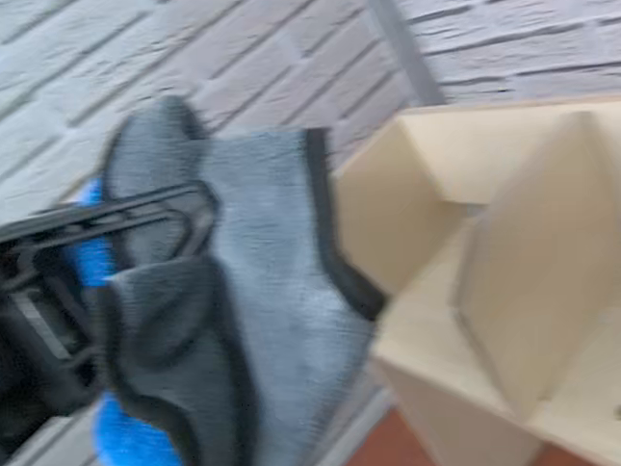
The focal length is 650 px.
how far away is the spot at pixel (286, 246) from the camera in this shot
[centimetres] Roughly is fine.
26 centimetres

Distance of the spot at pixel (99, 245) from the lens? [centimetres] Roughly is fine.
30 centimetres

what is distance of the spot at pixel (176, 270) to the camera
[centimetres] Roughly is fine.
27 centimetres

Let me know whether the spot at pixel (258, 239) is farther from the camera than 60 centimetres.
no

